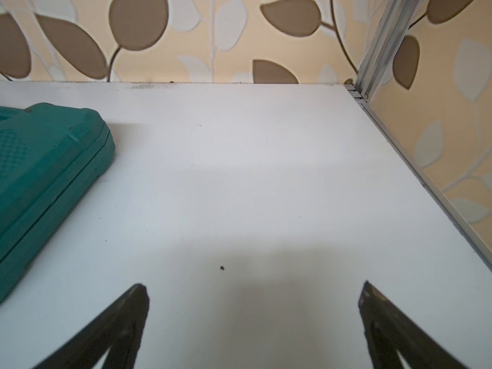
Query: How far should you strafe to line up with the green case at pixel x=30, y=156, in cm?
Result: From here, 18.4 centimetres left.
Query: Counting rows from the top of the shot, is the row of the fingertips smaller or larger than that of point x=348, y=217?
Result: The row number is larger for the fingertips.
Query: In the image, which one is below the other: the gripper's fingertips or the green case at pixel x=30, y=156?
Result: The gripper's fingertips appear below the green case at pixel x=30, y=156 in the image.
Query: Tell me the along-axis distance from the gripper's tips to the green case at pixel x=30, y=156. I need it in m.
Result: 0.095 metres in the pointing direction.
